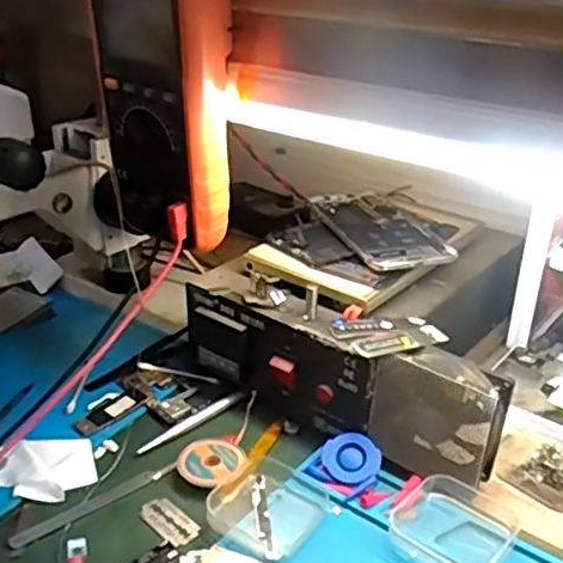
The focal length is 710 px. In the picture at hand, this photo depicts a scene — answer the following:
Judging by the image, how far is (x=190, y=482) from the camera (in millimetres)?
454

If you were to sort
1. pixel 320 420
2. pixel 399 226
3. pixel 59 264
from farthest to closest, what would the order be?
1. pixel 59 264
2. pixel 399 226
3. pixel 320 420

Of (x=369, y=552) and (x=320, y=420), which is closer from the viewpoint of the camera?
(x=369, y=552)

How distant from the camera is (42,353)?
1.946 feet

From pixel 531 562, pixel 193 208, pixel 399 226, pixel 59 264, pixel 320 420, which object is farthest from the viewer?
pixel 59 264

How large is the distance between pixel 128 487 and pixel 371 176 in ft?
1.32

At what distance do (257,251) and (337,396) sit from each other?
0.13 m

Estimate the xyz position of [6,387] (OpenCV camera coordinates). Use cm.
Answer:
(-21.5, 8.3, 54.5)

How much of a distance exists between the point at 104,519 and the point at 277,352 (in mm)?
158

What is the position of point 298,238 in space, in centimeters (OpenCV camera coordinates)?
(1.3, -3.3, 55.2)

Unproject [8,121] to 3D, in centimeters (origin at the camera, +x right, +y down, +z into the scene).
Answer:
(-18.3, -10.7, 47.2)

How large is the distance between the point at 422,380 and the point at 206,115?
21.1 cm

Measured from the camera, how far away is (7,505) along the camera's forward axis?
17.40 inches

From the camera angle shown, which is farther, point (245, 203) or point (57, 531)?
point (245, 203)

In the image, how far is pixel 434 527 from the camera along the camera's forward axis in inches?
16.91

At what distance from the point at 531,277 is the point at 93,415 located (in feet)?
1.20

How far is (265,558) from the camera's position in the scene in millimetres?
406

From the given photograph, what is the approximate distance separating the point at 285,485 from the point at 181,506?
0.07 meters

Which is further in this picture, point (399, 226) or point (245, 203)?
point (245, 203)

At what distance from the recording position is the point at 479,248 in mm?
595

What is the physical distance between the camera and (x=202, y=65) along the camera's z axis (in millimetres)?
412

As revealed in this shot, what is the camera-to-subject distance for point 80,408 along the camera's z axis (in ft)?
1.74

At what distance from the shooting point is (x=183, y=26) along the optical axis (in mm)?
396
